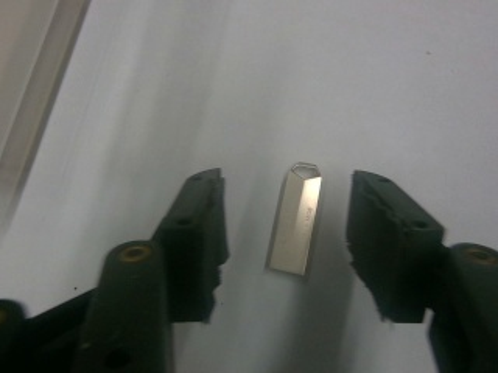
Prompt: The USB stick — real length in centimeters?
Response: about 3.9 cm

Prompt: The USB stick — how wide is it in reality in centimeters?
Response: about 1.4 cm

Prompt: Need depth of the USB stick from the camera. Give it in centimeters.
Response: about 11.9 cm

